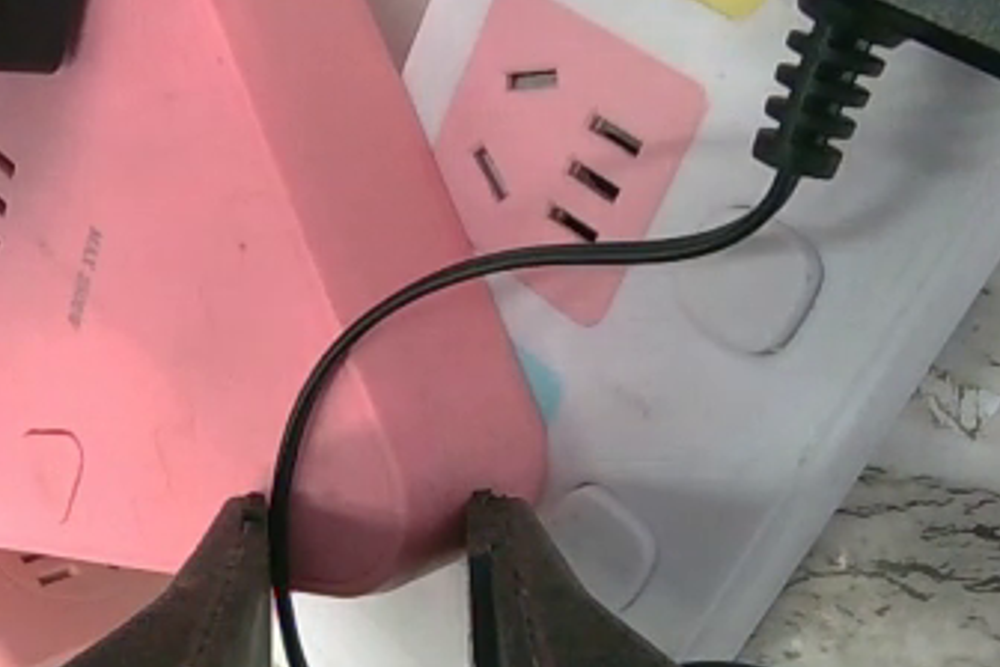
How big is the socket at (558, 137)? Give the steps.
Actual span ≈ 3.0 cm
Opposite edges: (503, 249), (611, 33)
Span in pixels = √((611 - 503)² + (249 - 33)²) = 241 px
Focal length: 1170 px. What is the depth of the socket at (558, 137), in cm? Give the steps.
Distance = focal length · actual span / span in pixels = 1170 · 3.0 / 241 = 14.6 cm
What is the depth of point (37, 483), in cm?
17.4
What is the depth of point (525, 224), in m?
0.151
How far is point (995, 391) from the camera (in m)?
0.147
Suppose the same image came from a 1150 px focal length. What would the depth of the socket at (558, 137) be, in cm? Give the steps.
Distance = focal length · actual span / span in pixels = 1150 · 3.0 / 241 = 14.3 cm
